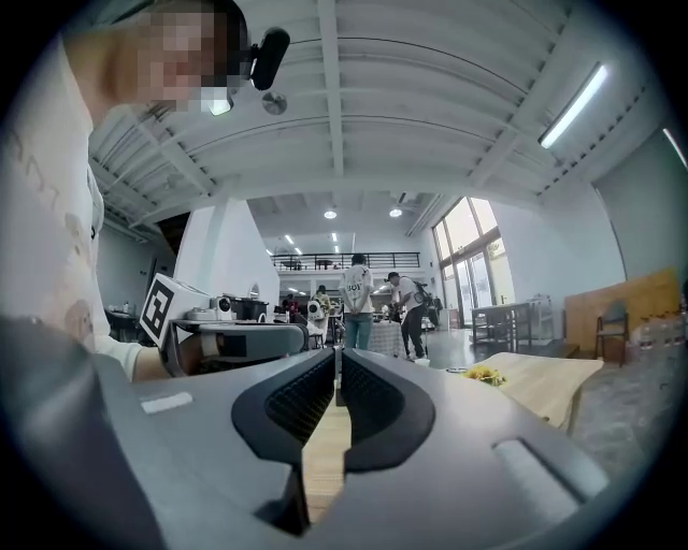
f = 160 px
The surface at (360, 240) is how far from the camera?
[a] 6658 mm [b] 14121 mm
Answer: a
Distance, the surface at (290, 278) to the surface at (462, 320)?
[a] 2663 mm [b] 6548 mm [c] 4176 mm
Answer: b
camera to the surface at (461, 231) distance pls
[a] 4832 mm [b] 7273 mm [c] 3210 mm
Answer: a
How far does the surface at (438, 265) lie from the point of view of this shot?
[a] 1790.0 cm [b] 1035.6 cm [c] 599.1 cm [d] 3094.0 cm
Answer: c
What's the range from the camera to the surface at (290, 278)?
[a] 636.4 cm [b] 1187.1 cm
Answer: a
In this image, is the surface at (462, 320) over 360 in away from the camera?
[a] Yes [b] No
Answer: b
